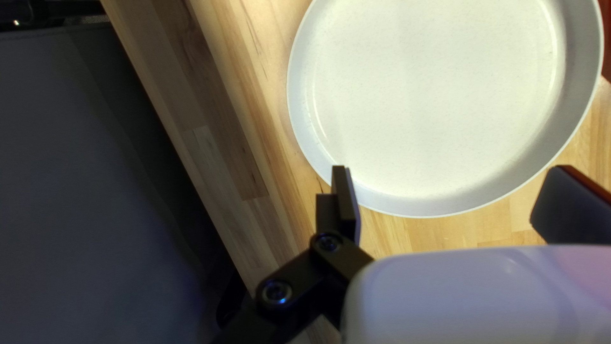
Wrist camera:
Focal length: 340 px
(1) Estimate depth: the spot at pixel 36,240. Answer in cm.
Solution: 33 cm
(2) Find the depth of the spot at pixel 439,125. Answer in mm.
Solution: 321 mm
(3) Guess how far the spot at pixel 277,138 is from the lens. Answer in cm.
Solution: 35 cm
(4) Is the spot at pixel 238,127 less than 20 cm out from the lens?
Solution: no
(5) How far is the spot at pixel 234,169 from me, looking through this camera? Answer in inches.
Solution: 15 in
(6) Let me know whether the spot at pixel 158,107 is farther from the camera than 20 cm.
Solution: yes
